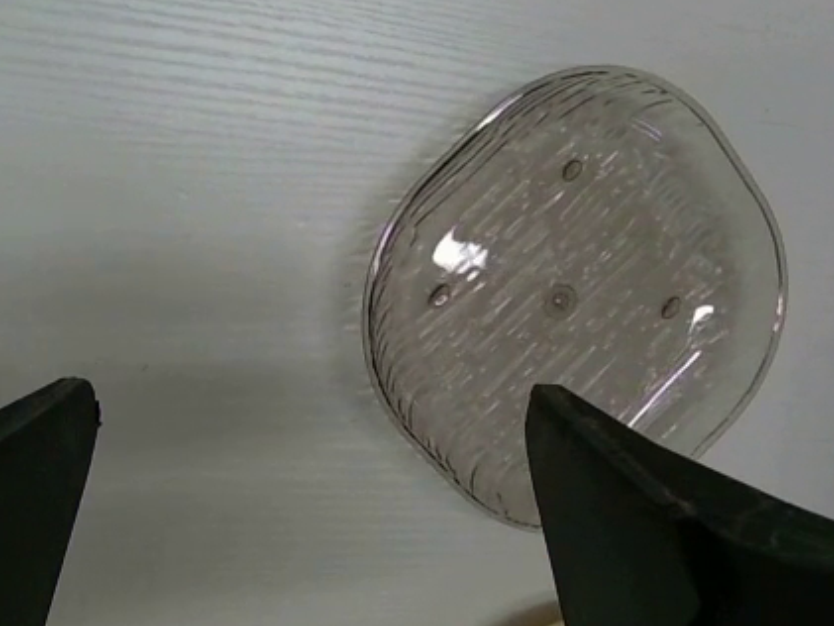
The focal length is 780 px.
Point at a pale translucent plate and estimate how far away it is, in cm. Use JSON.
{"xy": [589, 246], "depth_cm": 27.1}
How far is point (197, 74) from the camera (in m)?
0.231
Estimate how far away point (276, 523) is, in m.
0.263
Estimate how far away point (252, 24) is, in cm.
23.2
